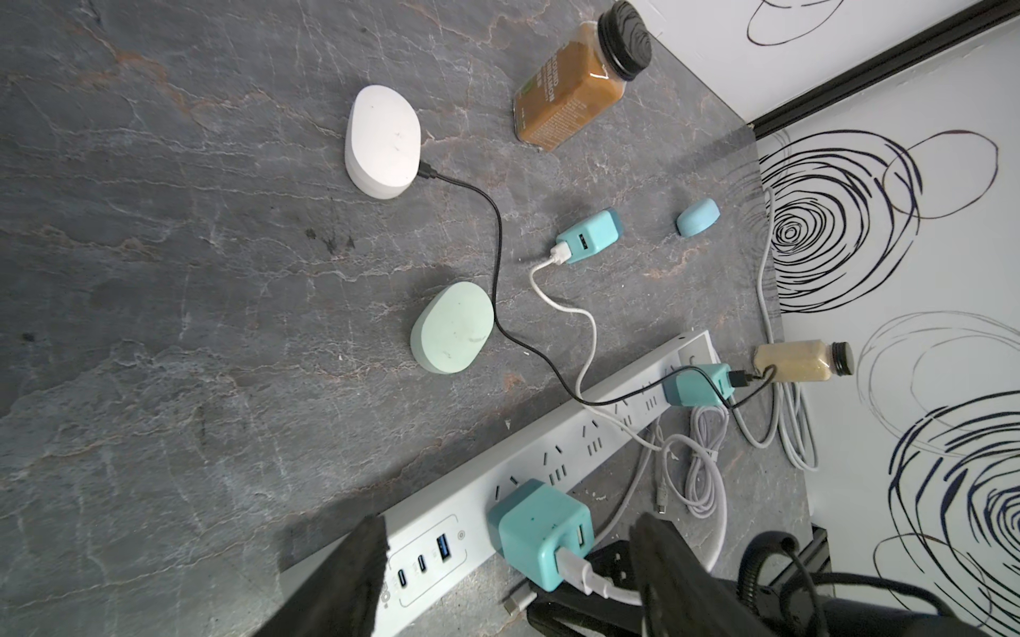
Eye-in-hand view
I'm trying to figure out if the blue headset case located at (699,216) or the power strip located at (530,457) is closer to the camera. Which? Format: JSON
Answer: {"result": "power strip"}
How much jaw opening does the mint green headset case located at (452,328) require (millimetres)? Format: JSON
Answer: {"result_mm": 42}
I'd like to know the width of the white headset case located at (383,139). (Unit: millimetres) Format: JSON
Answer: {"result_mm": 42}
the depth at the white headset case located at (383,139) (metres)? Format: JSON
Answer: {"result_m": 0.206}
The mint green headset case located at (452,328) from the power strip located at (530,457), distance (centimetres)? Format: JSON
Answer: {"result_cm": 9.4}
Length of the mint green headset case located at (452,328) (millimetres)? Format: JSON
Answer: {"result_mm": 60}
